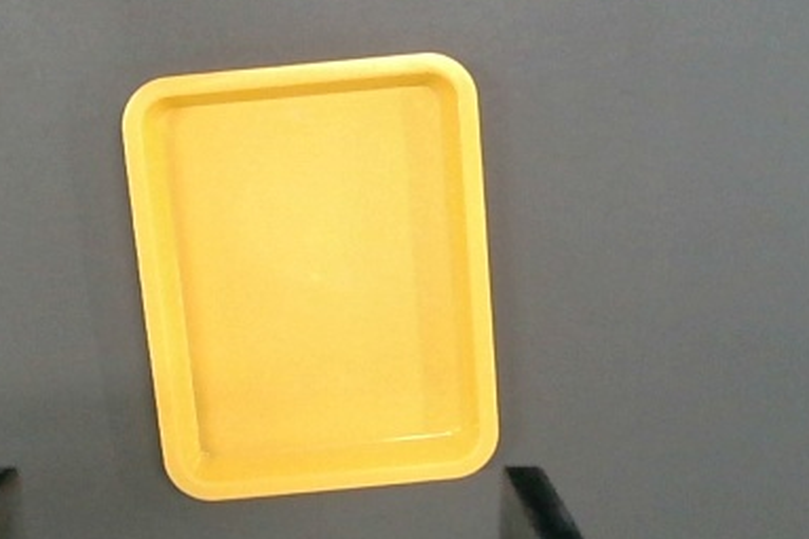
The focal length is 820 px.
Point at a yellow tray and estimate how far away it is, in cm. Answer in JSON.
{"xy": [305, 195], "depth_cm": 64.6}
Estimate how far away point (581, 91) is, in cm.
63.6
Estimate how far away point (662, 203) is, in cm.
64.8
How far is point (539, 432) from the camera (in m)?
0.675
